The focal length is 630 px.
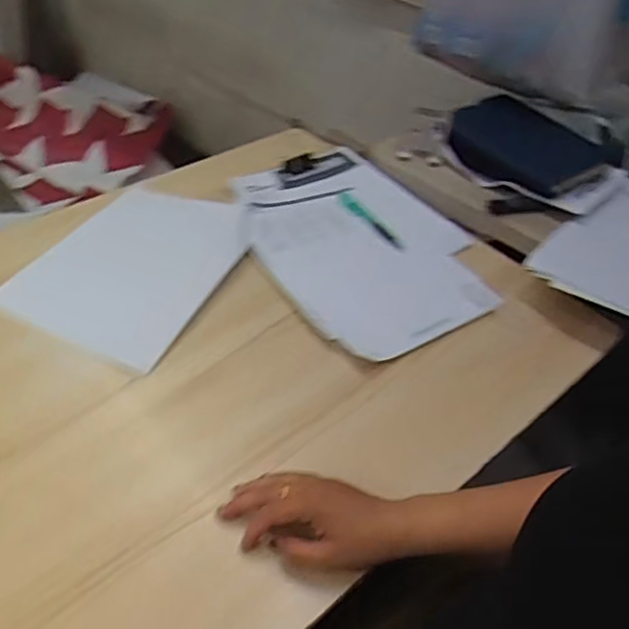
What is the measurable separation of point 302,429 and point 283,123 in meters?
1.760

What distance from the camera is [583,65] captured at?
0.927 m

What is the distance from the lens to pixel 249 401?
0.634 meters

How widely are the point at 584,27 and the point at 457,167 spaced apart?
0.850 feet

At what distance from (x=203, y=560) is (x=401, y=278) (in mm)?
421

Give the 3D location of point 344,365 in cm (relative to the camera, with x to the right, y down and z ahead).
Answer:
(3.2, 5.5, 67.4)

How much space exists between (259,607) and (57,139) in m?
2.470

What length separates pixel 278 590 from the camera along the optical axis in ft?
1.657

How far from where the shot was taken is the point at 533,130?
35.76 inches

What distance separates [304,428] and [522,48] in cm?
64.0

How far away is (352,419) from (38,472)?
296 mm

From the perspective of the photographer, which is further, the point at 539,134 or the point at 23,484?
the point at 539,134

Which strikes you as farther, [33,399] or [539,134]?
[539,134]

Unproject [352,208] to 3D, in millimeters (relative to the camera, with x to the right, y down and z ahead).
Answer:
(52, -146, 868)

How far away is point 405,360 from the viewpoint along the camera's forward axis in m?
0.682

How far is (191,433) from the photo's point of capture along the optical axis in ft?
1.952

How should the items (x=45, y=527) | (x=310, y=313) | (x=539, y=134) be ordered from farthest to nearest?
(x=539, y=134), (x=310, y=313), (x=45, y=527)

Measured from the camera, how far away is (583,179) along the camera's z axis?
33.80 inches

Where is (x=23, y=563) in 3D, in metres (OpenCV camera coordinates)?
(-0.233, 0.199, 0.500)

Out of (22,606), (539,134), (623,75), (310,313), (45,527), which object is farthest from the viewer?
(623,75)

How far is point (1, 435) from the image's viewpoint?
0.576 meters

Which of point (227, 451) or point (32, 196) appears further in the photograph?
point (32, 196)

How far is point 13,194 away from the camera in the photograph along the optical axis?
2147 mm
